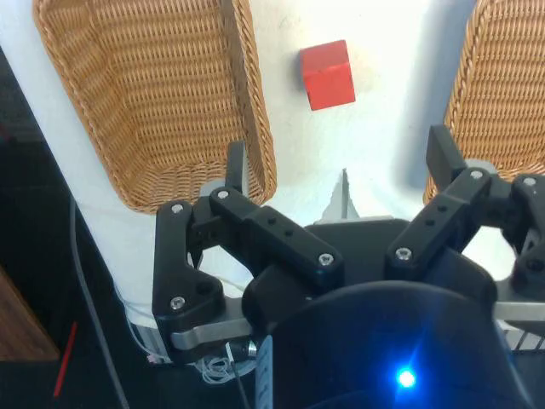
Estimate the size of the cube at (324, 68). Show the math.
Real span ~ 6.4 cm
Opposite edges: (320, 45), (332, 106)
Span in pixels = sqrt((332 - 320)**2 + (106 - 45)**2) = 62 px
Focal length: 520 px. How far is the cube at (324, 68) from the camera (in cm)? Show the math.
Depth = focal length * real span / span in pixels = 520 * 6.4 / 62 = 53.7 cm
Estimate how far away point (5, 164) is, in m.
1.294
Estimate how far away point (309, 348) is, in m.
0.111
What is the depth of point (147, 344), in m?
1.024
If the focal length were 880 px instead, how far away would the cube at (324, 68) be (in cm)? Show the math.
Depth = focal length * real span / span in pixels = 880 * 6.4 / 62 = 90.8 cm
